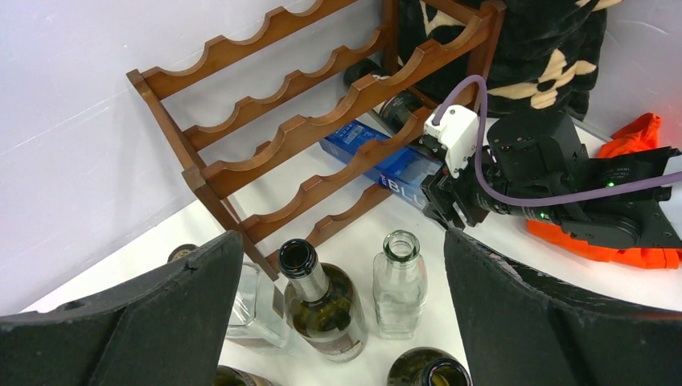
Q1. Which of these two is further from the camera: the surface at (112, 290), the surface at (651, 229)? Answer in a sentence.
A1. The surface at (651, 229) is more distant.

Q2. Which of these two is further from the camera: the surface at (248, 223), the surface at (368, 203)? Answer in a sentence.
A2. The surface at (368, 203) is more distant.

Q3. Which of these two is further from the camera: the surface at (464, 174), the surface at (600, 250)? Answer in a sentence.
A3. The surface at (600, 250) is more distant.

